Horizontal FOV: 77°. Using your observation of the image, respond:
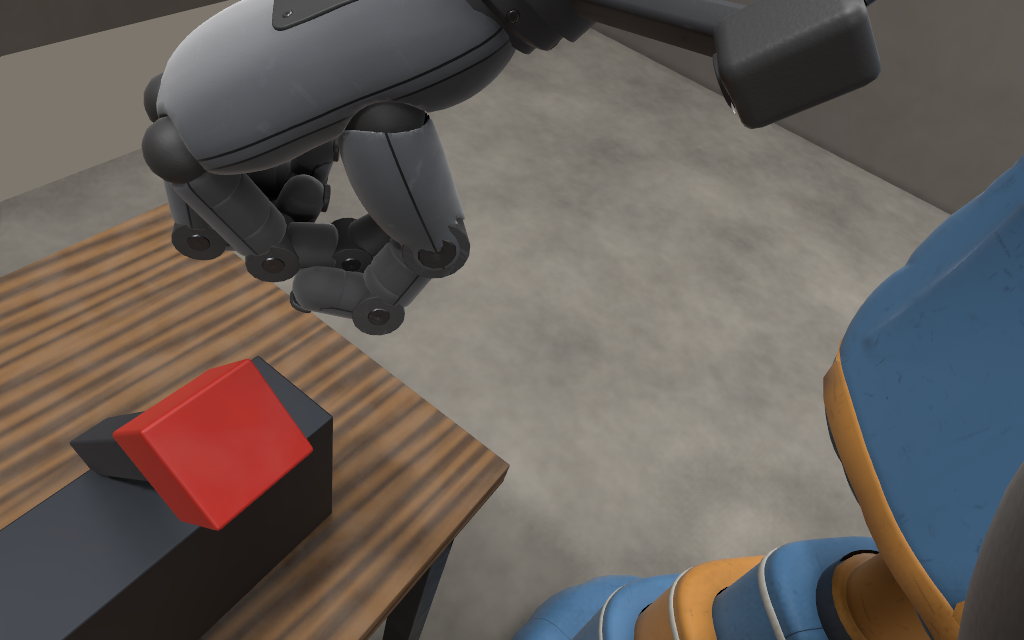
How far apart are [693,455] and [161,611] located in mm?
1479

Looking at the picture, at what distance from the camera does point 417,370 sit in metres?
1.74

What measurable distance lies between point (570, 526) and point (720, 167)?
184.7cm

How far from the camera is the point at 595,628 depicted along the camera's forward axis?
38.44 inches

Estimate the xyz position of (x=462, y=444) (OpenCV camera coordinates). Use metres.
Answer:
(-0.057, 0.143, 0.741)

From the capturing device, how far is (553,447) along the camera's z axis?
1.67 meters

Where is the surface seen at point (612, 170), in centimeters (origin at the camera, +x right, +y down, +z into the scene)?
(40.1, -59.6, 257.8)

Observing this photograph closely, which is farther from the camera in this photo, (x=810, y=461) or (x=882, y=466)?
(x=810, y=461)

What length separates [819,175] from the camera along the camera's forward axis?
9.532ft

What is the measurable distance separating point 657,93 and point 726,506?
2.14 m

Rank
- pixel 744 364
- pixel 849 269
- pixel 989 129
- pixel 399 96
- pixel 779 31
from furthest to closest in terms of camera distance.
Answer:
pixel 989 129 > pixel 849 269 > pixel 744 364 > pixel 399 96 > pixel 779 31

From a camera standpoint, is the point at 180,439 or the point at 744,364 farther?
the point at 744,364

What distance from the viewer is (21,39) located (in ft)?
7.44

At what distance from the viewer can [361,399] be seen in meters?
0.75

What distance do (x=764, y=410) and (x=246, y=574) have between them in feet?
5.43

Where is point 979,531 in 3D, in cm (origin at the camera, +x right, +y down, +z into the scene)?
(29.8, 13.5, 41.2)

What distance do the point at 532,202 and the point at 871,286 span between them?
51.71 inches

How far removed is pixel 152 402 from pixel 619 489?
1186 millimetres

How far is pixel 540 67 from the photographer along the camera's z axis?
3.03 meters

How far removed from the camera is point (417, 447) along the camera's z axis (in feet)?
2.38

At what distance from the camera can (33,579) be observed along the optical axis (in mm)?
406

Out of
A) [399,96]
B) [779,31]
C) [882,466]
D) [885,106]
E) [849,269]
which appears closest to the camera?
[779,31]

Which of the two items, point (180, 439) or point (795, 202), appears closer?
point (180, 439)
